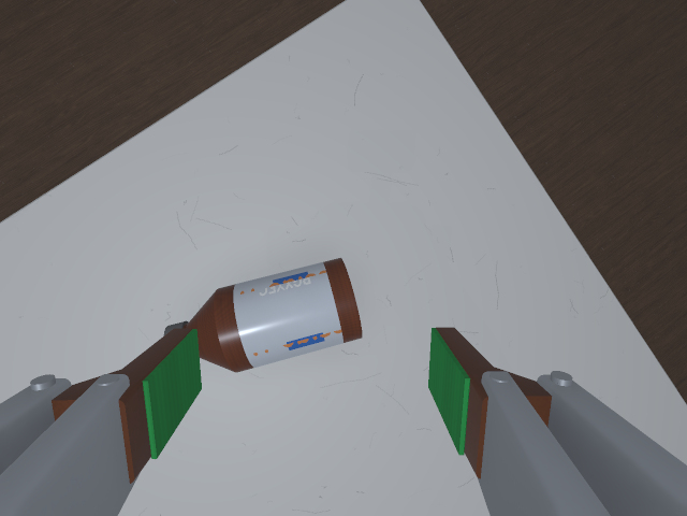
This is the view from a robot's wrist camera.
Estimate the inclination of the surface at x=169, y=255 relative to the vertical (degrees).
90°
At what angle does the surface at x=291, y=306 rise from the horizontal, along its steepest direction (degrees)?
15°
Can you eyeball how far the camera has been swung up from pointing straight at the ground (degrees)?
6°
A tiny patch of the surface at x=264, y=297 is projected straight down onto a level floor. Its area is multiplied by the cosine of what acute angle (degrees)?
37°
